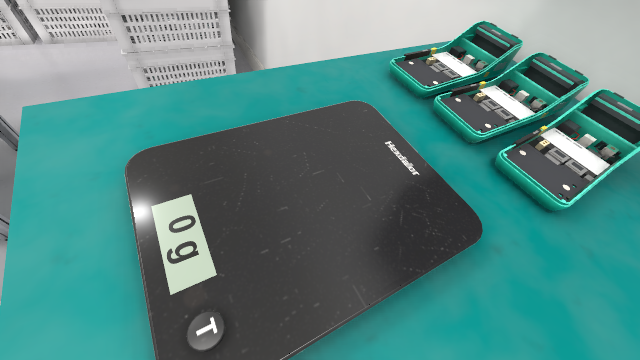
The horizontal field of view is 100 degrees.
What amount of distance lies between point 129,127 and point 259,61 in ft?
4.761

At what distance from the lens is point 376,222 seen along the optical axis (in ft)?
0.611

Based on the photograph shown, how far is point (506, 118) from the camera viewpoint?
0.297 m

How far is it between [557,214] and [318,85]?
26.5 cm

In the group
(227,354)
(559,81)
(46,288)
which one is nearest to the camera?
(227,354)

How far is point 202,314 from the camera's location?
0.445 feet

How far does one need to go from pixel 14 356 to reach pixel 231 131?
17.4 centimetres

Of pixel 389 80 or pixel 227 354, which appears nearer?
pixel 227 354

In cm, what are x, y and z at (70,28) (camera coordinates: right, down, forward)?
(-141.0, -85.6, 151.3)

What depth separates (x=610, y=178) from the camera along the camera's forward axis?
0.279 metres

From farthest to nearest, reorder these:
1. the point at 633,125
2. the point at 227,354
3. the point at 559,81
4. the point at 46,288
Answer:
the point at 559,81
the point at 633,125
the point at 46,288
the point at 227,354

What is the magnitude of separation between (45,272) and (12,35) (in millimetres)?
2145

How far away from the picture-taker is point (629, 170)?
292 mm

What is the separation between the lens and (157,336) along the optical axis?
13.0cm

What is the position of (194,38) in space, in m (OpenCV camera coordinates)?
(-0.589, -0.664, 1.256)

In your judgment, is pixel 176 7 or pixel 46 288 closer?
pixel 46 288

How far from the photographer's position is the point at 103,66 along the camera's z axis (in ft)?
4.820

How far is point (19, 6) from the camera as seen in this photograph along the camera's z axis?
4.760 feet

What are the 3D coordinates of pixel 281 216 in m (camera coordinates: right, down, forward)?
(-0.026, 0.024, 0.179)

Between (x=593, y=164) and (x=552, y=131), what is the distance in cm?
4.9

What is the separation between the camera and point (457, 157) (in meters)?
0.267

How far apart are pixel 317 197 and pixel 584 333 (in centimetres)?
19.8

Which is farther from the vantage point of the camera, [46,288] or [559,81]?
[559,81]
